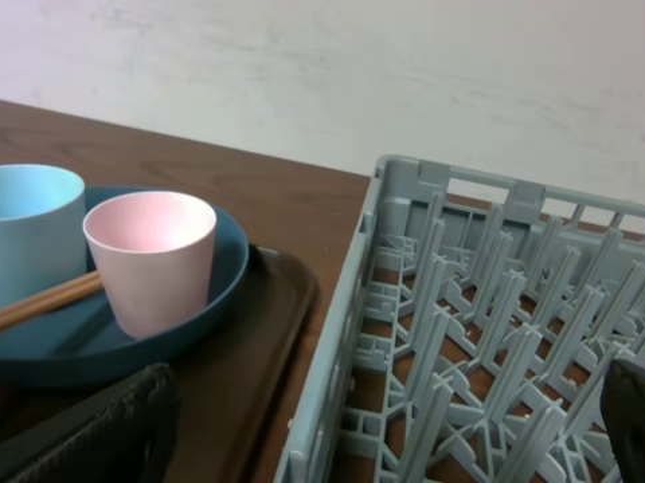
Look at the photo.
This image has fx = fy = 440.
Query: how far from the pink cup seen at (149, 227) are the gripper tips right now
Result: 26.6 cm.
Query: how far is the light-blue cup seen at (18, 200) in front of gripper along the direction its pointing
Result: Approx. 20.6 cm.
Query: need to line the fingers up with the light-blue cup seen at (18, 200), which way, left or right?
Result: Left, judging by the image.
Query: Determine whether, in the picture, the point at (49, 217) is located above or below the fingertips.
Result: The point at (49, 217) appears above the fingertips in the picture.
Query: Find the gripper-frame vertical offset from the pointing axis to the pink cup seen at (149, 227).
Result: Go 4.7 cm down.
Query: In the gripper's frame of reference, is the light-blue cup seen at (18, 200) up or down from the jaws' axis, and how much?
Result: It's 2.7 cm down in the gripper's frame.
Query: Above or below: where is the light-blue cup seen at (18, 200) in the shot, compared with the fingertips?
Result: In the shot, the light-blue cup seen at (18, 200) is above the fingertips.
